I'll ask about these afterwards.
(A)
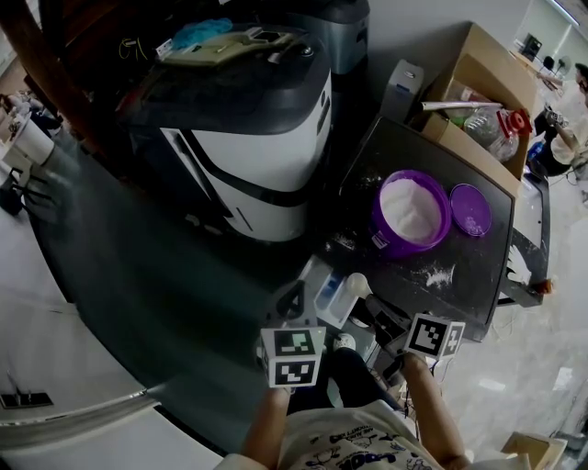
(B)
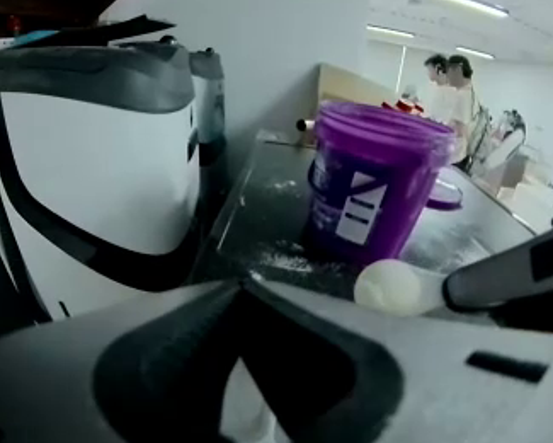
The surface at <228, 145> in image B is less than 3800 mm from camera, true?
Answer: Yes.
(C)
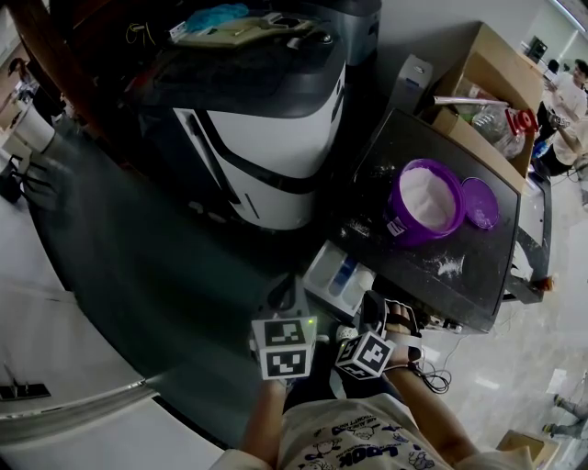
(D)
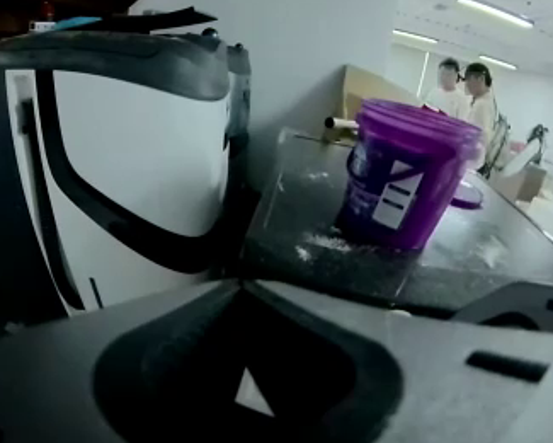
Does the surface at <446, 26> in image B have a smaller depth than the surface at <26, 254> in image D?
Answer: No.
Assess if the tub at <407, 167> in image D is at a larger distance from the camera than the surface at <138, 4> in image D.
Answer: No.
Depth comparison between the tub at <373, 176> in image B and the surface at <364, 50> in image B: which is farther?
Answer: The surface at <364, 50> in image B.
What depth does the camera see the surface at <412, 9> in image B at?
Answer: 3256 mm.
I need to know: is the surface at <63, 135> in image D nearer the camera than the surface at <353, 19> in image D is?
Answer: Yes.
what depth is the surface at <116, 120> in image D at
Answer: 328 mm.
